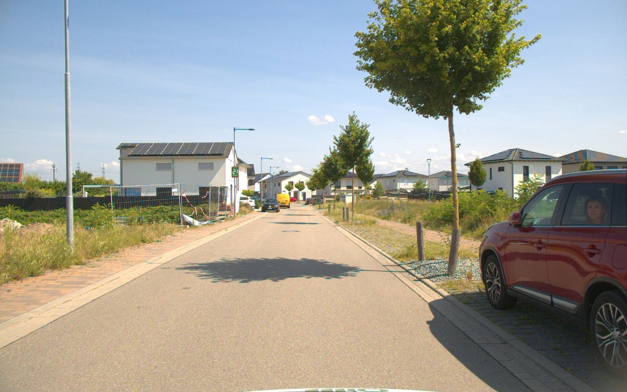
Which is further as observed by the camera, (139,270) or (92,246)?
(92,246)

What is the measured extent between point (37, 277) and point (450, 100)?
8141 mm

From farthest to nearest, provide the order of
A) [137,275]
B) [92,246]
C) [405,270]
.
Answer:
[92,246], [405,270], [137,275]

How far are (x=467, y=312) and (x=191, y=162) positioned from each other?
52.6 m

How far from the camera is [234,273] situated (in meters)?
10.2

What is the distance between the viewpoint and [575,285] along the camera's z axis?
507 cm

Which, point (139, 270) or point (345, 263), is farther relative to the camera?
point (345, 263)

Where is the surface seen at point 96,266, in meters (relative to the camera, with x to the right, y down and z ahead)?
(-4.46, 1.41, 10.61)

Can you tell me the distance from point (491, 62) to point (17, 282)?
8983 mm

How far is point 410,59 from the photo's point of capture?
389 inches

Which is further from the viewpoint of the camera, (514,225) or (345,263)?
(345,263)

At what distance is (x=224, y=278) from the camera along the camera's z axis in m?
9.48

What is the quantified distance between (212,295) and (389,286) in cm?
290

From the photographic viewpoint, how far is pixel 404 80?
1059 centimetres

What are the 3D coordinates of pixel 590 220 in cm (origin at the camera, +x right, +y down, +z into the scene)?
(260, 25, 504)

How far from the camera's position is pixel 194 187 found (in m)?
56.9

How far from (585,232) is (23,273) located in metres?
8.66

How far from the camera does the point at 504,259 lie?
6717 millimetres

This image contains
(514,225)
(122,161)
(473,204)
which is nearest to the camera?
(514,225)

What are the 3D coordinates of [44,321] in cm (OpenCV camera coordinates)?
(-327, 147, 629)

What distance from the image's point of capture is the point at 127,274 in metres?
9.90

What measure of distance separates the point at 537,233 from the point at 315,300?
3244 millimetres

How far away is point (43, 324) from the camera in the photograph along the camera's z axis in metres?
6.20
